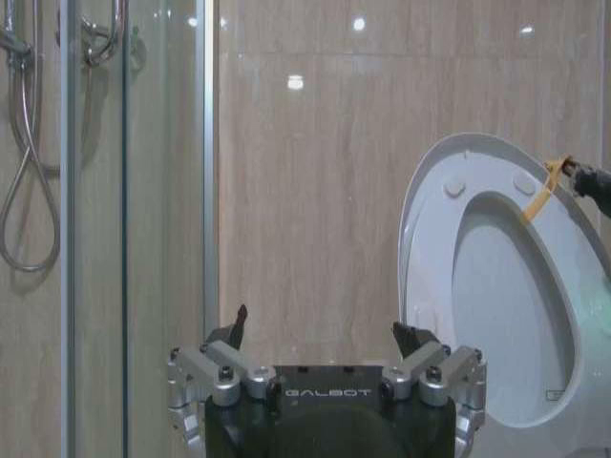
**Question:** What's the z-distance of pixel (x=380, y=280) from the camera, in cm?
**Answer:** 79.4 cm

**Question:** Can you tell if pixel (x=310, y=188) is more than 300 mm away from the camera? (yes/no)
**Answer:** yes

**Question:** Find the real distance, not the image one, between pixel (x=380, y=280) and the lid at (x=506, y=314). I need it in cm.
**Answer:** 29.4 cm

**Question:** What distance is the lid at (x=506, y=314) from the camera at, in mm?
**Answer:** 561 mm

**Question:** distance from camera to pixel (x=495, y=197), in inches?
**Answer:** 22.5 in

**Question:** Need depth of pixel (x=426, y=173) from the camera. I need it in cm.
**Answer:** 59.4 cm

